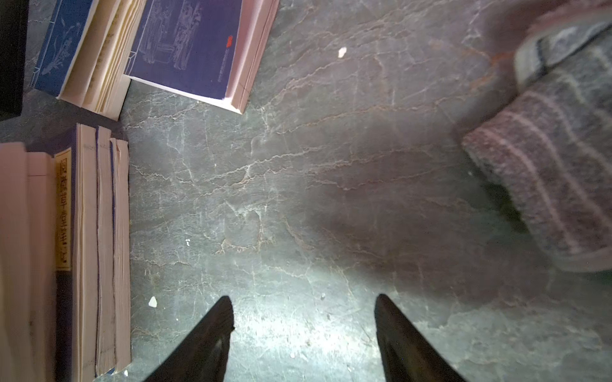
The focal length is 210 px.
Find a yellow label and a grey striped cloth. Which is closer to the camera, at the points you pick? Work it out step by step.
Yellow label: at (62, 157), depth ≈ 17.5 cm
Grey striped cloth: at (542, 147), depth ≈ 10.5 cm
Depths: 10.5 < 17.5
Answer: grey striped cloth
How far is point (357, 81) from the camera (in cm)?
15.3
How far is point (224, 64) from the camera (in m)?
0.16
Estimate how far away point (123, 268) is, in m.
0.19
